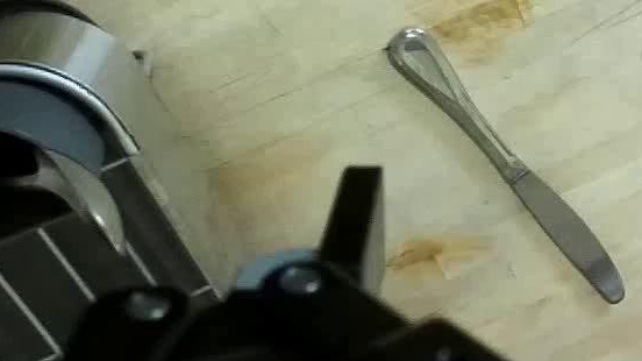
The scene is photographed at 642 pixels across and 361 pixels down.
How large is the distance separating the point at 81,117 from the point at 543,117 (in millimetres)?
274

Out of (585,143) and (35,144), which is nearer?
(35,144)

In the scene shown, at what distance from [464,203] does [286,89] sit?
0.133m

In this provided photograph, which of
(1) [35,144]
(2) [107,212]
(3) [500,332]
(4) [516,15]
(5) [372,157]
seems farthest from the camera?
(3) [500,332]

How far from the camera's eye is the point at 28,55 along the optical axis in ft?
1.123

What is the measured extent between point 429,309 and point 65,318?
0.218 metres

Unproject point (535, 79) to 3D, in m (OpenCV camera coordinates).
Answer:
(0.126, -0.059, 0.488)

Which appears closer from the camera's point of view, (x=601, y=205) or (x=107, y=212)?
(x=107, y=212)

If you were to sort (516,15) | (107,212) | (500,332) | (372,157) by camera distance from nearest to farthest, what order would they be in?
(107,212) < (516,15) < (372,157) < (500,332)

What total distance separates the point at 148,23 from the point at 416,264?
0.219 meters

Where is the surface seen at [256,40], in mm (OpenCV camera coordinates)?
(-34, -75, 463)

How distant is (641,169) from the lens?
0.524m

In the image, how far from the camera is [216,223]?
41.5cm

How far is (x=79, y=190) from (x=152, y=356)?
0.187 metres

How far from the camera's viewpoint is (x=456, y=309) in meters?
0.561

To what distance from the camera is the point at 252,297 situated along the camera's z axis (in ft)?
0.388

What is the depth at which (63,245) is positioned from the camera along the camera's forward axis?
17.82 inches

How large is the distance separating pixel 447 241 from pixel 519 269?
0.183 feet

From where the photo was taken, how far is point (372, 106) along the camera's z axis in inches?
19.19

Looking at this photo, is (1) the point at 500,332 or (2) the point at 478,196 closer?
(2) the point at 478,196

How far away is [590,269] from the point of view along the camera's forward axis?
0.553 meters

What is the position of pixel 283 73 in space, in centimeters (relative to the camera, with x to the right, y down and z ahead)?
(-2.0, -5.9, 47.3)

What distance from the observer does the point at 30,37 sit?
36.2 cm
